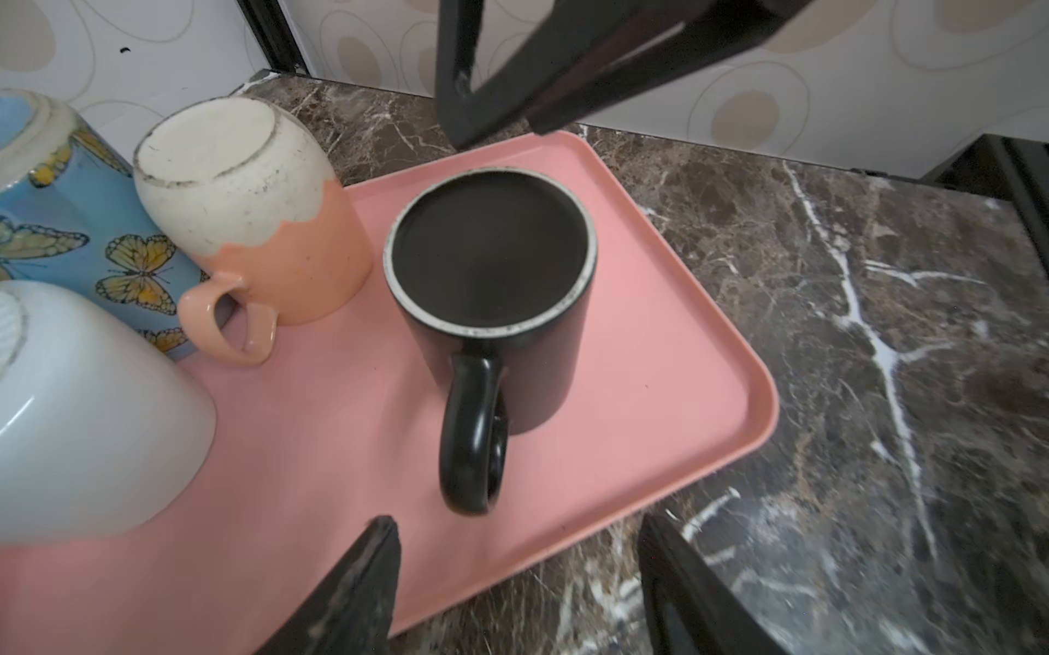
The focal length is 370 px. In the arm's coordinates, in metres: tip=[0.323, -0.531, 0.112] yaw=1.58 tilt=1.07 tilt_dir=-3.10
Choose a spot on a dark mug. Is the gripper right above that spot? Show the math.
Dark mug: at (489, 255)
Spot straight below the gripper: (526, 562)
Error right in the image ≈ -0.010 m
Error up in the image ≈ 0.088 m
Image right, in the arm's axes = (cos(yaw), sin(yaw)) = (cos(1.58), sin(1.58)) = (-0.009, 1.000)
Image up, in the arm's axes = (-sin(yaw), cos(yaw)) = (-1.000, -0.009)
Move = error right * image right + error up * image up = -0.010 * (-0.009, 1.000) + 0.088 * (-1.000, -0.009) = (-0.088, -0.011) m
New position = tip + move = (0.323, -0.531) + (-0.088, -0.011) = (0.235, -0.542) m
Distance to move = sqrt((-0.088)^2 + (-0.011)^2) = 0.089 m
Lined up (within 0.02 m)? 0.089 >= 0.02, so no
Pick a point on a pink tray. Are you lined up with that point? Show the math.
Pink tray: at (322, 458)
Spot straight below the gripper: (526, 562)
Error right in the image ≈ -0.108 m
Error up in the image ≈ 0.046 m
Image right, in the arm's axes = (cos(yaw), sin(yaw)) = (cos(1.58), sin(1.58)) = (-0.009, 1.000)
Image up, in the arm's axes = (-sin(yaw), cos(yaw)) = (-1.000, -0.009)
Move = error right * image right + error up * image up = -0.108 * (-0.009, 1.000) + 0.046 * (-1.000, -0.009) = (-0.045, -0.108) m
New position = tip + move = (0.323, -0.531) + (-0.045, -0.108) = (0.278, -0.639) m
Distance to move = sqrt((-0.045)^2 + (-0.108)^2) = 0.117 m
Lined up (within 0.02 m)? 0.117 >= 0.02, so no
